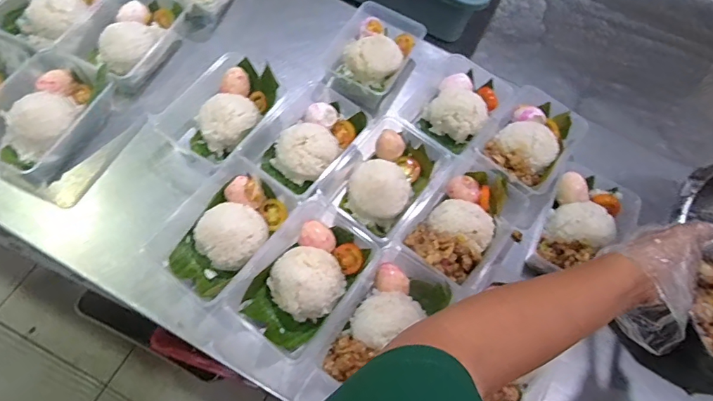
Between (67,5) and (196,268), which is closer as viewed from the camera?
(196,268)

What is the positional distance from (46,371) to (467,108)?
4.608 ft

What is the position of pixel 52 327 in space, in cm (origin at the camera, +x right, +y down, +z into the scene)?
(-92.8, 38.7, 140.4)

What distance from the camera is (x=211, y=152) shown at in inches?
25.50

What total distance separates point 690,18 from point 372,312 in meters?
1.09

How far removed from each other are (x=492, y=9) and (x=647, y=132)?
405 mm

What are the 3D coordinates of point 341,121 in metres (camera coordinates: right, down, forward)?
(-0.023, -0.118, 0.673)

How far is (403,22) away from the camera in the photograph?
2.550 feet

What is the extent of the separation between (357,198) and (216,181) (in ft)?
0.65

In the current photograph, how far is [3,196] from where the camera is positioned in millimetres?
588

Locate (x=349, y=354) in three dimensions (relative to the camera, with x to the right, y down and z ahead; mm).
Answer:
(-8, 171, 515)

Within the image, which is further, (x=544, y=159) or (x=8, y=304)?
(x=8, y=304)

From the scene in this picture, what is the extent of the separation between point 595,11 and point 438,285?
0.87 meters

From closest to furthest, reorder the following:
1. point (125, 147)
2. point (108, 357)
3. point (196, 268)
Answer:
point (196, 268) < point (125, 147) < point (108, 357)

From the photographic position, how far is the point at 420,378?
260 mm

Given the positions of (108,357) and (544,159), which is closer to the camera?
(544,159)

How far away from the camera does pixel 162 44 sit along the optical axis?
2.296 feet

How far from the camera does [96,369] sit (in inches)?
53.41

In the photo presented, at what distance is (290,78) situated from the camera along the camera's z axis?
739 millimetres

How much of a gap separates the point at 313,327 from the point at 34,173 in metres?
0.41

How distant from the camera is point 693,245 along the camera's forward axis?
0.44 metres

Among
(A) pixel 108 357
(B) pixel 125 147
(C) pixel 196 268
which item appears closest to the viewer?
(C) pixel 196 268

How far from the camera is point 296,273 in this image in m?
0.53
